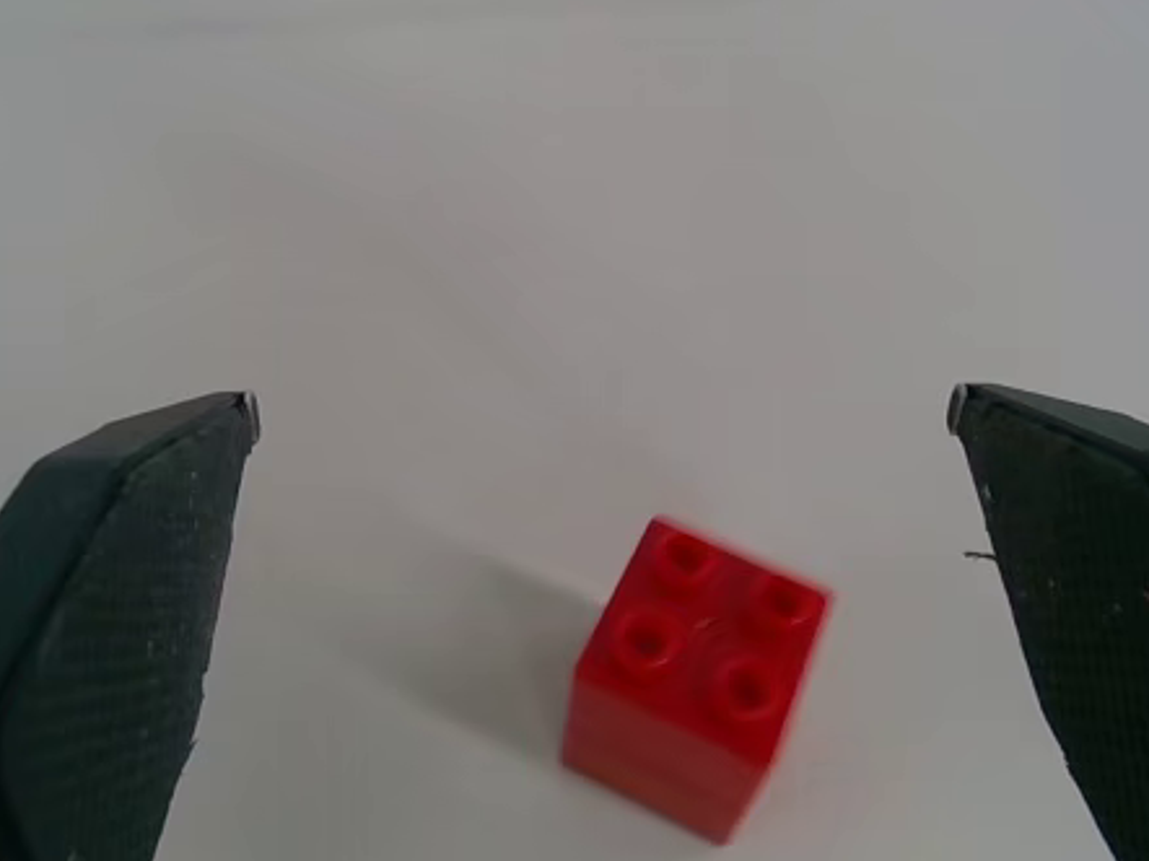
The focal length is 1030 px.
Prompt: For a 2 inches opening, is the red plastic studded block at (698, 675) narrow enough? (Y/N)
Response: Y

Prompt: From end to end, how long is the red plastic studded block at (698, 675)? Answer in a sentence.
Response: The true length of the red plastic studded block at (698, 675), not its pixel size, is 1.7 inches.

